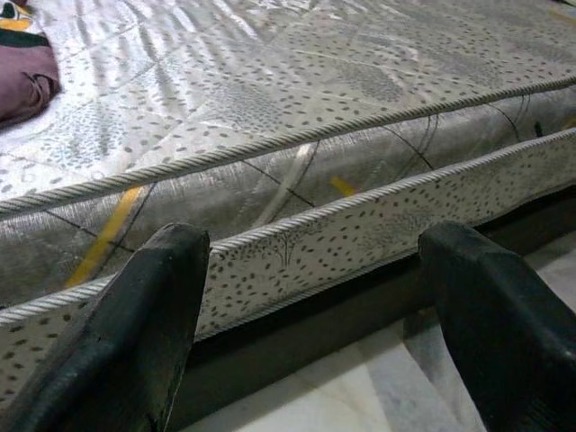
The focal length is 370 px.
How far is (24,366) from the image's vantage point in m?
0.295

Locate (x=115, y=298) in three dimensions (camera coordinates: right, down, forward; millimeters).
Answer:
(-29, 15, 62)

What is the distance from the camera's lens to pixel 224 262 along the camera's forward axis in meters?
0.322

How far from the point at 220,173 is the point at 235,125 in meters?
0.062

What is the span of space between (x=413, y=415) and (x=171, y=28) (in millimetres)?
679

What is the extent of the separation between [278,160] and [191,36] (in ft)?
0.947

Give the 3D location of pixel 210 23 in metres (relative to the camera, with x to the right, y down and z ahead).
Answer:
(-0.115, -0.274, 0.530)

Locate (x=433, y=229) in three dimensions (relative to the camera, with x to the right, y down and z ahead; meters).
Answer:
(0.039, 0.005, 0.099)

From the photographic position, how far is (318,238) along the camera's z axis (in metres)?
0.365

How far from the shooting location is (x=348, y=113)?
1.202 ft

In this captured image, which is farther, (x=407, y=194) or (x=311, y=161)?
(x=407, y=194)

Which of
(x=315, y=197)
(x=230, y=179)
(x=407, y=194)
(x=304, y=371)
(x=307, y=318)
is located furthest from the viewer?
(x=304, y=371)

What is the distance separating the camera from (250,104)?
36.6cm

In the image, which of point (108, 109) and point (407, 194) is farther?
point (407, 194)

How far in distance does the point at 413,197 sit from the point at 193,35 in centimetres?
36.1

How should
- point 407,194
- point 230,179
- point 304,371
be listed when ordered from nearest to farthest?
1. point 230,179
2. point 407,194
3. point 304,371

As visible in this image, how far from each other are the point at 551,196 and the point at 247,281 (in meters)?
0.570

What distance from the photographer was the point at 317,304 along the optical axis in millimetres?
461

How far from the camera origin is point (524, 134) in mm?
440

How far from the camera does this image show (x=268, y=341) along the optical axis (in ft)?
1.470

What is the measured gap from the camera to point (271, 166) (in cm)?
31.3

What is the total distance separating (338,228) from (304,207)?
5.2 centimetres
